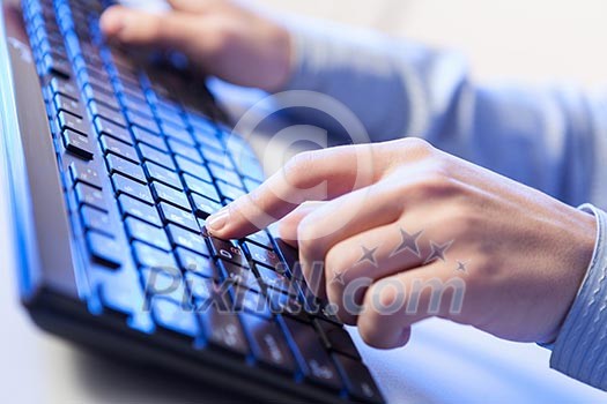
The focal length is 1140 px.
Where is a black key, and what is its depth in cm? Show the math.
Position in the image: (312, 354)
Opposite edges: (287, 318), (338, 390)
Span in the image = √((338 − 287)² + (390 − 318)²) = 88 px
Real span ≈ 2.6 cm
Depth = focal length × real span ÷ span in the image = 1140 × 2.6 ÷ 88 = 33.7 cm
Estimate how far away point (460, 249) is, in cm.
37.0
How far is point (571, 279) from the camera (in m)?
0.39
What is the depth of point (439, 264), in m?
0.36
